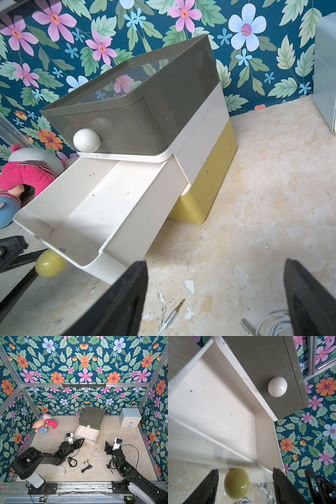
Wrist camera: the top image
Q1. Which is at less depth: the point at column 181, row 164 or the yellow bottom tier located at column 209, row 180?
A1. point at column 181, row 164

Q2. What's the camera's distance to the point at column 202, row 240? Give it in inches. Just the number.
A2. 11.4

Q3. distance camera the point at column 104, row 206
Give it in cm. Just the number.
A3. 32.0

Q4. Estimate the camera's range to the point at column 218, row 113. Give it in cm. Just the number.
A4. 32.5

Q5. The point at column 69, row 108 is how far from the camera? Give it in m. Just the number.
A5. 0.261

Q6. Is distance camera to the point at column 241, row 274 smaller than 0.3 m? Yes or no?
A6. Yes

